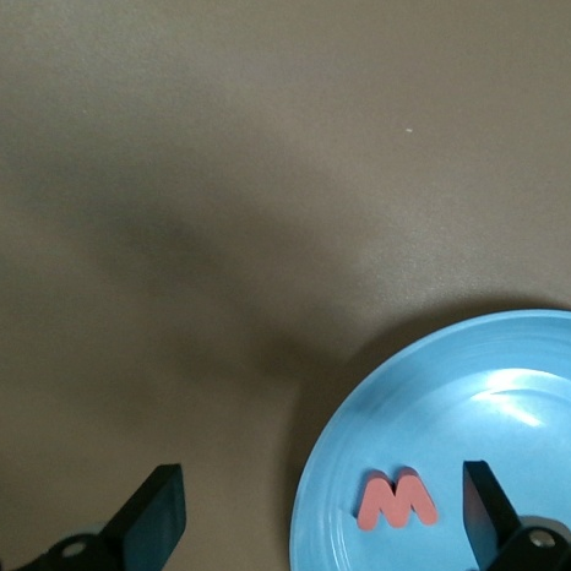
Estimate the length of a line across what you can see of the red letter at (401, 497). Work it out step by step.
True span ≈ 3.0 cm
Edge pixels: (361, 501), (428, 495)
Span in the image = √((428 - 361)² + (501 - 495)²) = 67 px
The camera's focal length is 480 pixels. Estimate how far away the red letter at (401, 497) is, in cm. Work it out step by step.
Distance = focal length × true span / span in the image = 480 × 3.0 / 67 = 21.5 cm
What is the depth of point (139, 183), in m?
0.200
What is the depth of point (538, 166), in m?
0.207
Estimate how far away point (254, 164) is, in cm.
20.2
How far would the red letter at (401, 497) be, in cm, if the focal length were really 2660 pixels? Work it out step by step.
Distance = focal length × true span / span in the image = 2660 × 3.0 / 67 = 119.1 cm
